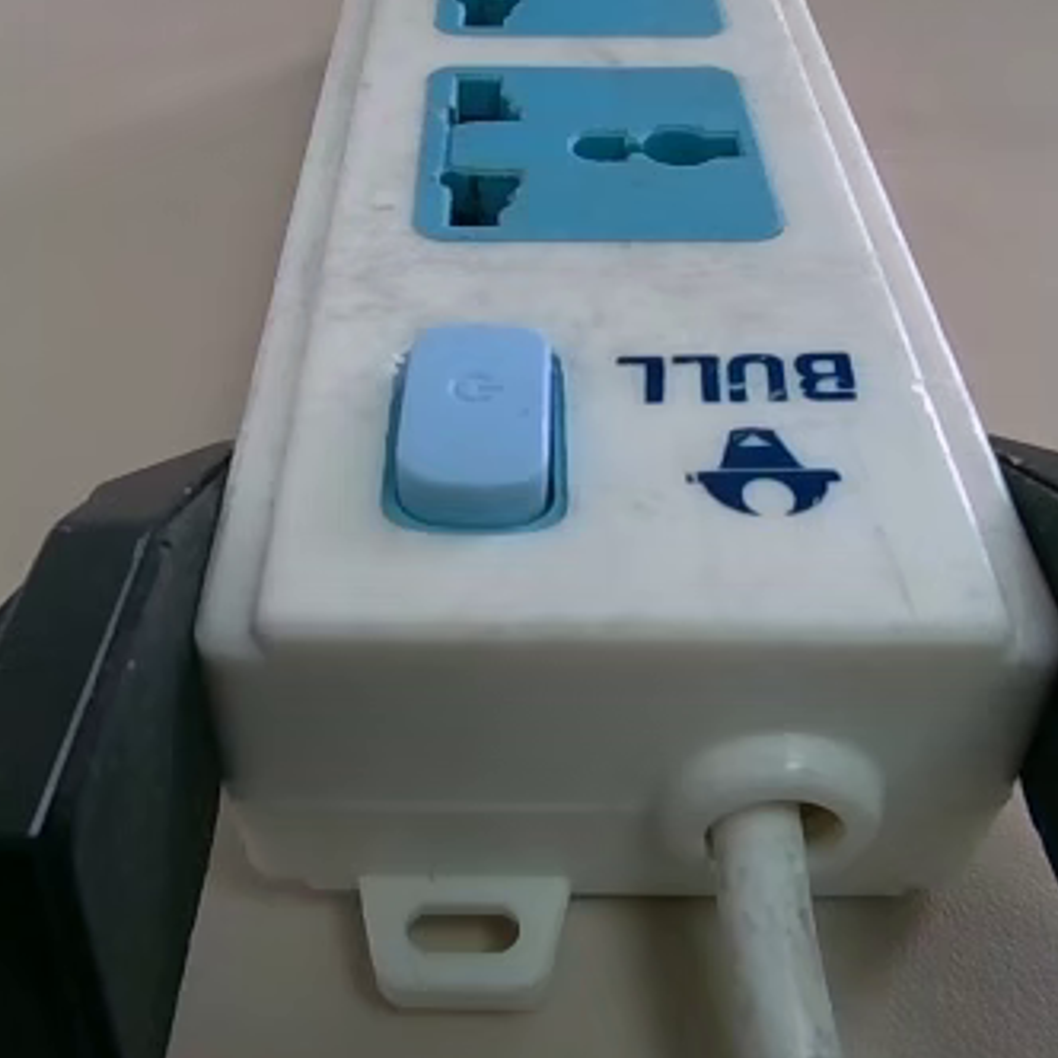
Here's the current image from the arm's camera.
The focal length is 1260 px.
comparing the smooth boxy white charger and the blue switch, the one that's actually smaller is the blue switch.
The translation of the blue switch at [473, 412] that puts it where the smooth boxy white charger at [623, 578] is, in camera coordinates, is 0.9 centimeters to the right, 1.0 centimeters down and 0.6 centimeters back.
